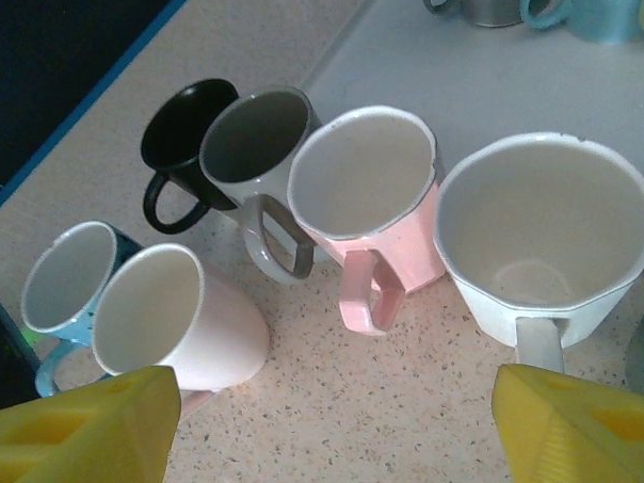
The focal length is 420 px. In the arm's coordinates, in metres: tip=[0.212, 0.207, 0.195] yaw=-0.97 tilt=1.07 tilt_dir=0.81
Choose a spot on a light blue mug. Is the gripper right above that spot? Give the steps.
Light blue mug: pixel (67, 279)
Where the gripper would land: (452, 453)
Error right in the image ≈ -0.253 m
Error up in the image ≈ 0.119 m
Image right, in the arm's axes = (cos(yaw), sin(yaw)) = (cos(-0.97), sin(-0.97)) = (0.565, -0.825)
Image up, in the arm's axes = (-sin(yaw), cos(yaw)) = (0.825, 0.565)
Move = error right × image right + error up × image up = -0.253 × (0.565, -0.825) + 0.119 × (0.825, 0.565) = (-0.045, 0.276) m
Target = tip + move = (0.212, 0.207) + (-0.045, 0.276) = (0.167, 0.483) m
Length of the move = √((-0.045)² + 0.276²) = 0.280 m
Lined up (within 0.02 m)? 0.280 ≥ 0.02, so no
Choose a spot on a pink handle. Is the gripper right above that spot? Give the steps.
Pink handle: pixel (364, 264)
Where the gripper would land: (452, 453)
Error right in the image ≈ -0.016 m
Error up in the image ≈ 0.075 m
Image right, in the arm's axes = (cos(yaw), sin(yaw)) = (cos(-0.97), sin(-0.97)) = (0.565, -0.825)
Image up, in the arm's axes = (-sin(yaw), cos(yaw)) = (0.825, 0.565)
Move = error right × image right + error up × image up = -0.016 × (0.565, -0.825) + 0.075 × (0.825, 0.565) = (0.053, 0.056) m
Target = tip + move = (0.212, 0.207) + (0.053, 0.056) = (0.265, 0.263) m
Length of the move = √(0.053² + 0.056²) = 0.077 m
Lined up (within 0.02 m)? 0.077 ≥ 0.02, so no
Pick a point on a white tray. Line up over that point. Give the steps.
White tray: pixel (482, 85)
Where the gripper would land: (452, 453)
Error right in the image ≈ 0.072 m
Error up in the image ≈ 0.273 m
Image right, in the arm's axes = (cos(yaw), sin(yaw)) = (cos(-0.97), sin(-0.97)) = (0.565, -0.825)
Image up, in the arm's axes = (-sin(yaw), cos(yaw)) = (0.825, 0.565)
Move = error right × image right + error up × image up = 0.072 × (0.565, -0.825) + 0.273 × (0.825, 0.565) = (0.266, 0.095) m
Target = tip + move = (0.212, 0.207) + (0.266, 0.095) = (0.478, 0.302) m
Length of the move = √(0.266² + 0.095²) = 0.282 m
Lined up before the move (within 0.02 m)? 0.282 ≥ 0.02, so no
